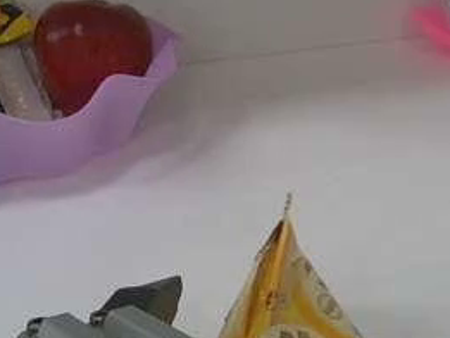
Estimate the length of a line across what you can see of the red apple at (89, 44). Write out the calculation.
Actual size ≈ 7.1 cm
Edges: (41, 71), (140, 16)
Size in the image = √((140 - 41)² + (71 - 16)²) = 113 px
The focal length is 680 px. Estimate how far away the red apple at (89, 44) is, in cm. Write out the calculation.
Distance from the camera = focal length · actual size / size in the image = 680 · 7.1 / 113 = 42.7 cm
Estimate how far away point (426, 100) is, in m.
0.48
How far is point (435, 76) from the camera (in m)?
0.52
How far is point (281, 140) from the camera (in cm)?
43.0
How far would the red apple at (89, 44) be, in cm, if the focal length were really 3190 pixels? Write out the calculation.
Distance from the camera = focal length · actual size / size in the image = 3190 · 7.1 / 113 = 200.4 cm
